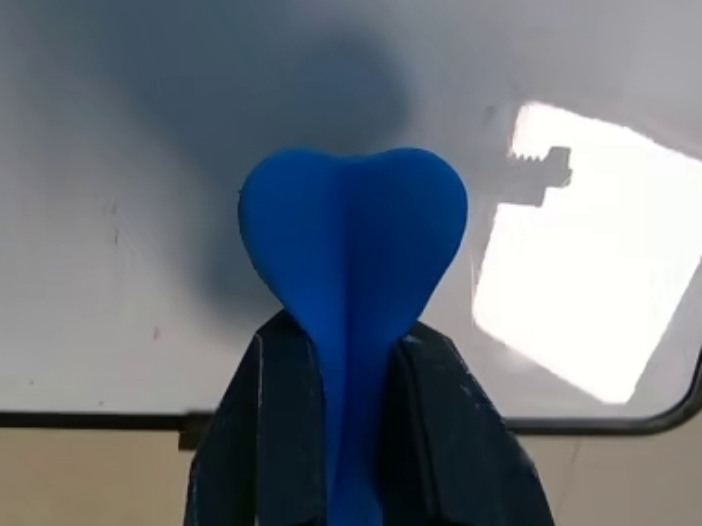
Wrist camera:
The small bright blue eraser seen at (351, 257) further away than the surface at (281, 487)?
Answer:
Yes.
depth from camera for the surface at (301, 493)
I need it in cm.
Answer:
7.8 cm.
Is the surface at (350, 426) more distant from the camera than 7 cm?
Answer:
Yes.
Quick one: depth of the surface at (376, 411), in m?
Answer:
0.107 m.
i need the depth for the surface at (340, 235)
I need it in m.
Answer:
0.105 m.
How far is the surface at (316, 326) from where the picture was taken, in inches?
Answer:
4.1 in.
